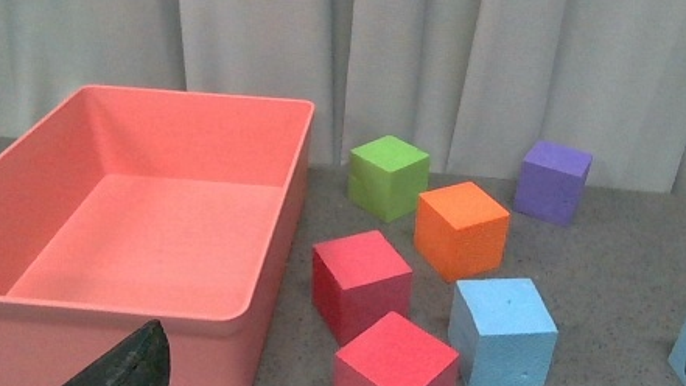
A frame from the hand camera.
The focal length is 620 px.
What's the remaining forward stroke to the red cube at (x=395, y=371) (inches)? About 8.6 inches along the axis.
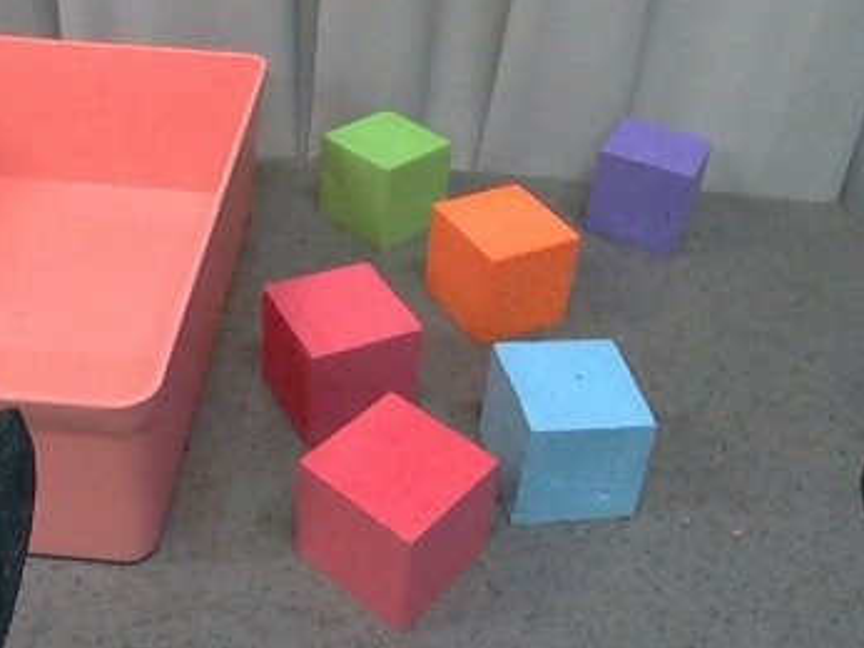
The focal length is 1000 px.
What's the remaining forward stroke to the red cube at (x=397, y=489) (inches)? About 8.6 inches along the axis.
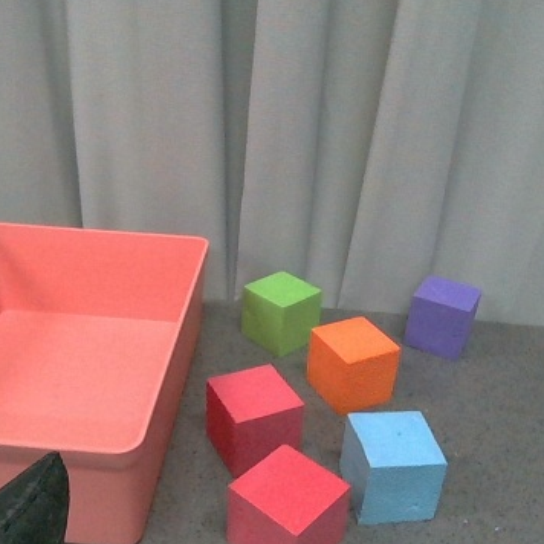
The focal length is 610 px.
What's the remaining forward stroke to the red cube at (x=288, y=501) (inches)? About 8.6 inches along the axis.
